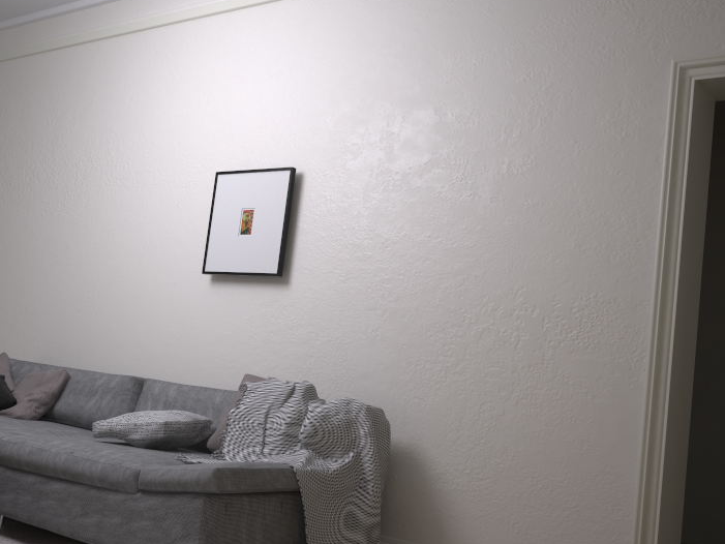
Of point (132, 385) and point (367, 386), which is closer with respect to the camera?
point (367, 386)

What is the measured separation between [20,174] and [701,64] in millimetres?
4716

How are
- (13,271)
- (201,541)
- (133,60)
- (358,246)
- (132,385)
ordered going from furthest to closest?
1. (13,271)
2. (133,60)
3. (132,385)
4. (358,246)
5. (201,541)

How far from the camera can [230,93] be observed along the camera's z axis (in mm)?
5259

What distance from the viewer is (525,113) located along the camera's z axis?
159 inches

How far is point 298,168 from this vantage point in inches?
190

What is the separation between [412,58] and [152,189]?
1.92m

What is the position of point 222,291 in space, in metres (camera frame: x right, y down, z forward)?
(-0.76, 0.11, 5.02)

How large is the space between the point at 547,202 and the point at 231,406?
1.68 metres

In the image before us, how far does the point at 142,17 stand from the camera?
19.3 ft

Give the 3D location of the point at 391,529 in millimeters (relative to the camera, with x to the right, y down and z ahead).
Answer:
(131, 1157, 4108)

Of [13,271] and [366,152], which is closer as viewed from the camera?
[366,152]

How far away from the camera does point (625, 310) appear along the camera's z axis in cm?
362

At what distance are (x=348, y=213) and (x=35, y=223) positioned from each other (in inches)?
107

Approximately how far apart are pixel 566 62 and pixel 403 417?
1.73m

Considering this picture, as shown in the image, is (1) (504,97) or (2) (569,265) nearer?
(2) (569,265)

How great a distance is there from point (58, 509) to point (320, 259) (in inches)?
67.5

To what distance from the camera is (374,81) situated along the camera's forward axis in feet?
15.1

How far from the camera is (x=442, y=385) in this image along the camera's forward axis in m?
4.07

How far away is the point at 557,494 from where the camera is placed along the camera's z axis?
3660 mm

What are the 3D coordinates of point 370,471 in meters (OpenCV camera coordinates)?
(0.04, 0.84, 3.84)

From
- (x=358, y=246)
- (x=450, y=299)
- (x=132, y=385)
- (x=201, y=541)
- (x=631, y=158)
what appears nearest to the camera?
(x=201, y=541)

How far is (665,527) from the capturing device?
345cm
